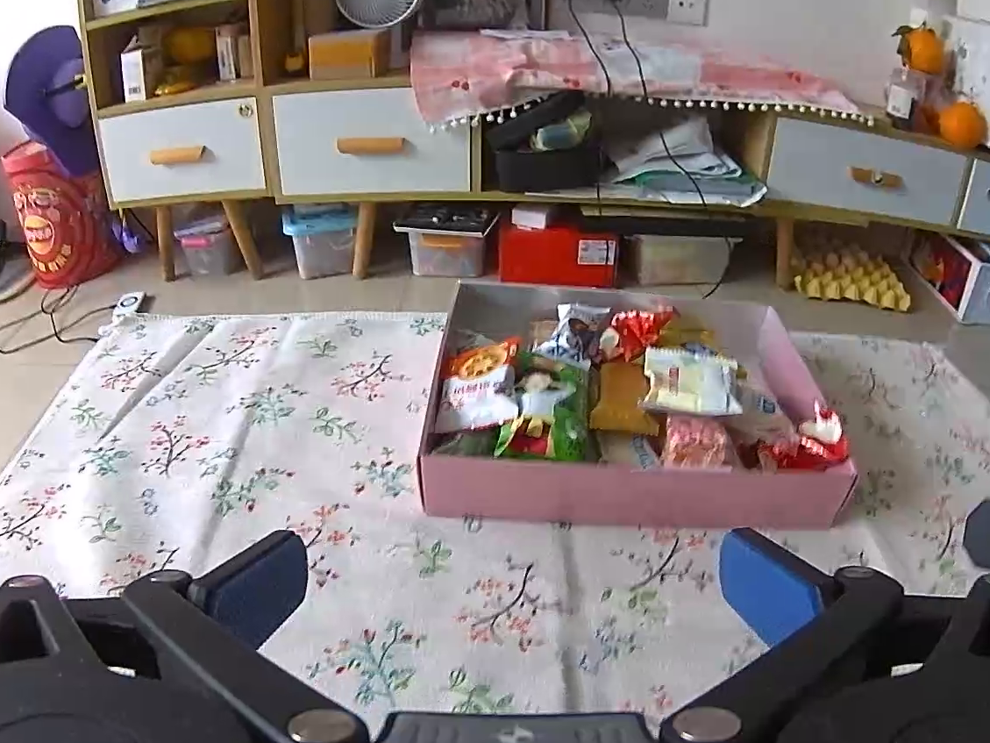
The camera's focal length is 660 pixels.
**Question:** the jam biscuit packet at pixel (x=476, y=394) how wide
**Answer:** 43 mm.

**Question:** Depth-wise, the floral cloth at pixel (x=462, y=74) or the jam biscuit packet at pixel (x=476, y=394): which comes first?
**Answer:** The jam biscuit packet.

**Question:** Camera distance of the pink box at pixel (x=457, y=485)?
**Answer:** 345 mm.

